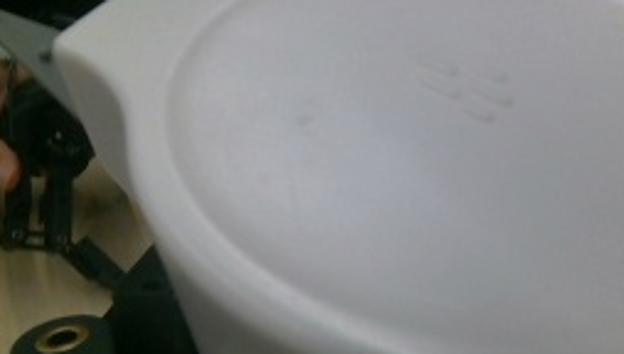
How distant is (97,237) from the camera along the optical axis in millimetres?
354

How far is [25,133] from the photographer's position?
1.034 ft

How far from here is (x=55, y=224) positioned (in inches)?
12.53

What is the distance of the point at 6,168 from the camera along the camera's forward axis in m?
0.312

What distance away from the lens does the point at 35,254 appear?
36.5cm

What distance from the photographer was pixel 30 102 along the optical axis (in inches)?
12.21

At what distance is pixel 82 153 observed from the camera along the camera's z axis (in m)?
0.330

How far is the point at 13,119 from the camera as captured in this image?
31.3cm

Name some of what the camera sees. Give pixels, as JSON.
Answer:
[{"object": "white lid", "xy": [499, 146]}]
